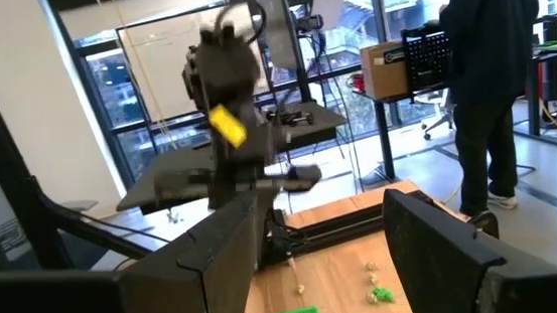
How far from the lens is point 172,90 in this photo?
10.121ft

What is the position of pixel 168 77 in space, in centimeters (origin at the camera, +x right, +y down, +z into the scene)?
(-101.3, -73.1, 305.2)

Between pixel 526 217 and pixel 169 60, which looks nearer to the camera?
pixel 526 217

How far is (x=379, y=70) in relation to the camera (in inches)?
88.68

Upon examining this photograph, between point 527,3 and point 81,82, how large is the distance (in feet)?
11.87

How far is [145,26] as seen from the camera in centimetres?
293.0

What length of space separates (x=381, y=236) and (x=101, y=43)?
344.7cm

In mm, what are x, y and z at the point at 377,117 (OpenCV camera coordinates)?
(811, -323, 2630)

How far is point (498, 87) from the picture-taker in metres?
1.60

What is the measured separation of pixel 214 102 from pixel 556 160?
3.05 metres

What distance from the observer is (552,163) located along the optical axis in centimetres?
240.1

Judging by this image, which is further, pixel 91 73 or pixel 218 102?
pixel 91 73

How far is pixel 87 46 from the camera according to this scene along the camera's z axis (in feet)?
10.55

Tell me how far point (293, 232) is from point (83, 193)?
3.26 metres

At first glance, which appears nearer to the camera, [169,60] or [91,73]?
[169,60]

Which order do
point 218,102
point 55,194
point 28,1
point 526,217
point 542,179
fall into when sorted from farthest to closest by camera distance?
point 55,194
point 28,1
point 542,179
point 526,217
point 218,102

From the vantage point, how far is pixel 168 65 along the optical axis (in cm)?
302.7

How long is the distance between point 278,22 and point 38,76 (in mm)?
2951

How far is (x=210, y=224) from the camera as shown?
0.08m

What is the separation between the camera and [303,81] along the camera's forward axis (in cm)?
137.5

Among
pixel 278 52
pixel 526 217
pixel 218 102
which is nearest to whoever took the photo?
pixel 218 102

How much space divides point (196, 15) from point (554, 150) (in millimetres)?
3293

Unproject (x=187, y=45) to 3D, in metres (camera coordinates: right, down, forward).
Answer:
(-0.829, -1.020, 3.006)
